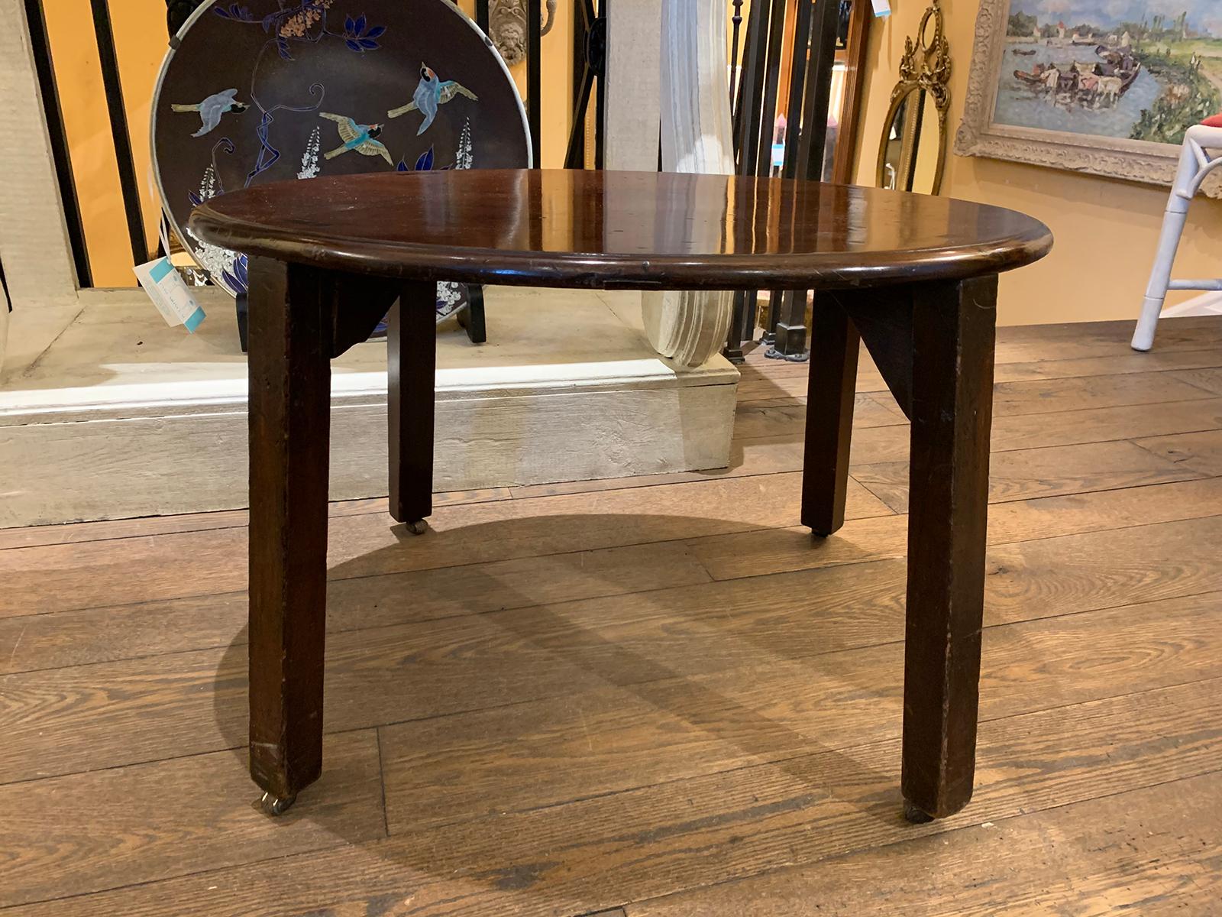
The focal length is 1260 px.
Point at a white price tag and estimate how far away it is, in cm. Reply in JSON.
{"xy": [170, 293], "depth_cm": 152.4}
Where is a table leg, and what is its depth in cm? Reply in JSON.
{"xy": [289, 523], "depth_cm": 107.4}
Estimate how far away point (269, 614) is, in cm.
110.0
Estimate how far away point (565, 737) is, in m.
1.242
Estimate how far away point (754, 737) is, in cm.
125.0
